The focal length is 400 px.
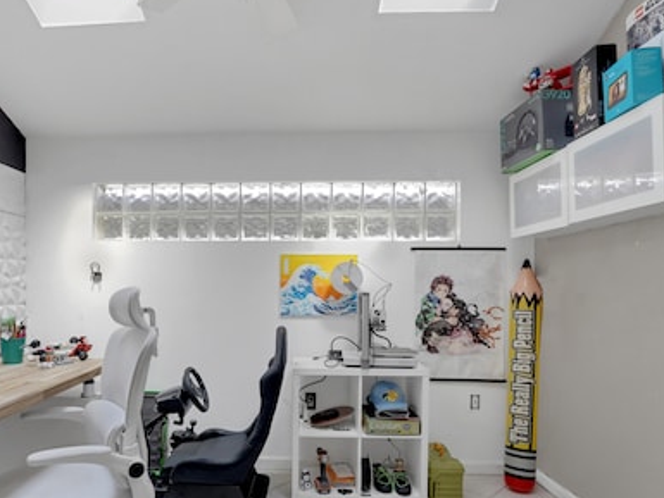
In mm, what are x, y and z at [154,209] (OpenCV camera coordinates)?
(-1387, -294, 2915)

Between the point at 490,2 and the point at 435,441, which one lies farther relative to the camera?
the point at 435,441

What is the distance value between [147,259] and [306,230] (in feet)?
4.03

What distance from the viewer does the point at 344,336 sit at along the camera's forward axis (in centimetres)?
294

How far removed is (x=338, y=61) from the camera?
8.46 ft

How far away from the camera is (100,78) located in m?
2.47

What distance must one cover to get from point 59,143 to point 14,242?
0.82 m

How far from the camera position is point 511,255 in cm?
312

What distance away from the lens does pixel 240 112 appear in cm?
283

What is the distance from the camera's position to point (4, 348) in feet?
6.86

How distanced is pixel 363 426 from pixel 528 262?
5.18 ft

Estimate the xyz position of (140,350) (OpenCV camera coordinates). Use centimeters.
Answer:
(-66, 35, 124)

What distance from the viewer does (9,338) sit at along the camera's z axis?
210 cm

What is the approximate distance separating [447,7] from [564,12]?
63cm

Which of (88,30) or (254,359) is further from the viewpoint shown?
(254,359)

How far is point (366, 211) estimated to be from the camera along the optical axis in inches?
122

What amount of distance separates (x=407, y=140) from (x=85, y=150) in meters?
2.43

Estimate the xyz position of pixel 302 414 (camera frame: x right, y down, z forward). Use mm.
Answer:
(-215, 1133, 2572)

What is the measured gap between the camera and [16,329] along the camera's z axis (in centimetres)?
217

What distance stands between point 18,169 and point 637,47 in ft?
12.5
